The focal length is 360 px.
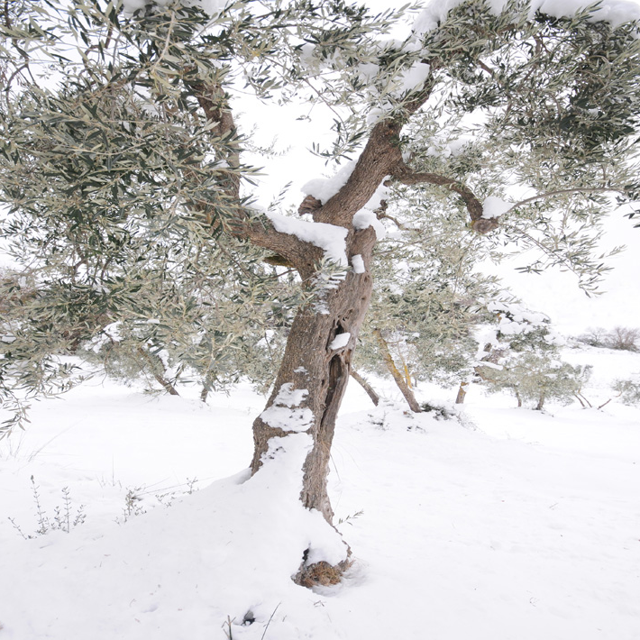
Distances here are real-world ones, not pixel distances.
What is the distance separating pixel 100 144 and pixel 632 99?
397 cm

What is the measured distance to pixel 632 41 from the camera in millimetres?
2787

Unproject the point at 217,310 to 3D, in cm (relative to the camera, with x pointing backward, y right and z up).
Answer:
(-243, -68, 6)

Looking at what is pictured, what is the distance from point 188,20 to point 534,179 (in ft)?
13.1

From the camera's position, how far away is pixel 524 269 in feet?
12.7

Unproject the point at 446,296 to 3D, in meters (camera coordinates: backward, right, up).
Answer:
(-5.57, 2.01, 0.37)

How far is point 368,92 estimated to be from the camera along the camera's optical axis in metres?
2.78

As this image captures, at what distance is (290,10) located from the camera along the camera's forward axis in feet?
6.75

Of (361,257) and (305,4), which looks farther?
(361,257)

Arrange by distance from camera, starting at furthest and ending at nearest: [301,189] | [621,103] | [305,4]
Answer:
[301,189]
[621,103]
[305,4]

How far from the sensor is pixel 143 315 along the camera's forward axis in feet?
7.02

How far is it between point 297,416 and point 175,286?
1.61 meters

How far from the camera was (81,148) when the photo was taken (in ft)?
5.24

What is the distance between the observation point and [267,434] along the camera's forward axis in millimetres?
3465

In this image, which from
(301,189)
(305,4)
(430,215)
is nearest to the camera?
(305,4)

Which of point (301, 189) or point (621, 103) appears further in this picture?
point (301, 189)

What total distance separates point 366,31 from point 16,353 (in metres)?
3.39

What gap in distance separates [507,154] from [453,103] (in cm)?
93

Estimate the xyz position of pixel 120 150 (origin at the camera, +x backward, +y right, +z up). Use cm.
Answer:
(-166, -88, 75)

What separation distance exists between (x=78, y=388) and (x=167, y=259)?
20.3m

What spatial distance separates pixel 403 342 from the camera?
40.7 ft

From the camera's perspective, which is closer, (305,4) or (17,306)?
(305,4)

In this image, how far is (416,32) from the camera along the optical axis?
324 cm
